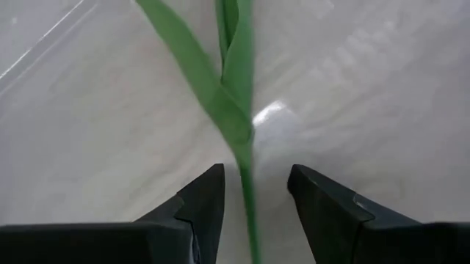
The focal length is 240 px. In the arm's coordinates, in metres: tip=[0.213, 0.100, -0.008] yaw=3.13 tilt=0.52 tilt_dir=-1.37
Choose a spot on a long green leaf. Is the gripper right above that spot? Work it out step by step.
Long green leaf: at (198, 66)
Where the gripper would land: (259, 175)
Offset right in the image ≈ -0.032 m
Offset up in the image ≈ 0.057 m
Image right, in the arm's axes = (cos(yaw), sin(yaw)) = (cos(3.13), sin(3.13)) = (-1.000, 0.012)
Image up, in the arm's axes = (-sin(yaw), cos(yaw)) = (-0.012, -1.000)
Move = offset right * image right + offset up * image up = -0.032 * (-1.000, 0.012) + 0.057 * (-0.012, -1.000) = (0.031, -0.057) m
Target = tip + move = (0.213, 0.100) + (0.031, -0.057) = (0.244, 0.043) m
Distance to move = sqrt(0.031^2 + (-0.057)^2) = 0.065 m
Lined up (within 0.02 m)? 0.065 >= 0.02, so no
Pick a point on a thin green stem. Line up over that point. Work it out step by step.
Thin green stem: at (248, 209)
Where the gripper would land: (259, 175)
Offset right in the image ≈ -0.006 m
Offset up in the image ≈ -0.016 m
Image right, in the arm's axes = (cos(yaw), sin(yaw)) = (cos(3.13), sin(3.13)) = (-1.000, 0.012)
Image up, in the arm's axes = (-sin(yaw), cos(yaw)) = (-0.012, -1.000)
Move = offset right * image right + offset up * image up = -0.006 * (-1.000, 0.012) + (-0.016) * (-0.012, -1.000) = (0.006, 0.016) m
Target = tip + move = (0.213, 0.100) + (0.006, 0.016) = (0.219, 0.116) m
Distance to move = sqrt(0.006^2 + 0.016^2) = 0.017 m
Lined up already (within 0.02 m)? 0.017 < 0.02, so yes
